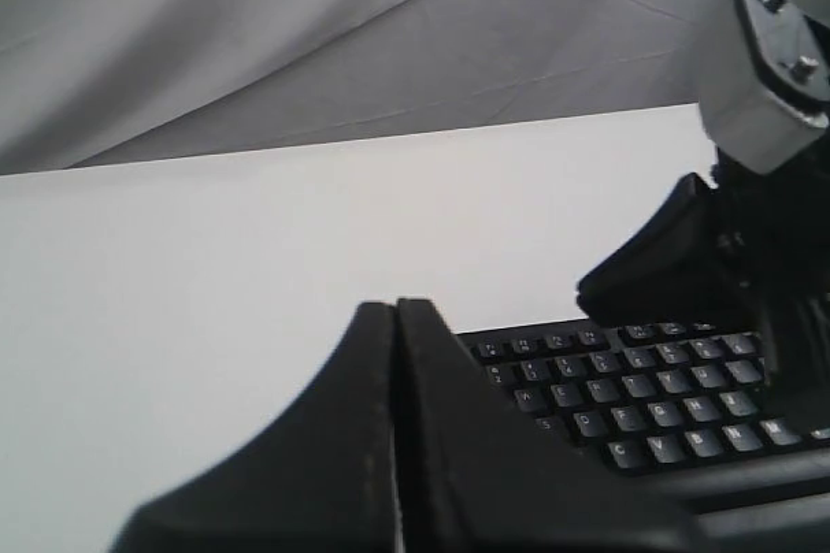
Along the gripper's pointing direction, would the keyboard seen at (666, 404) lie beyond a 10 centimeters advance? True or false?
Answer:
true
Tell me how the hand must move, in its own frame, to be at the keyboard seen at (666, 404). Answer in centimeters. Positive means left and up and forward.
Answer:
(-13.6, -14.4, 18.0)
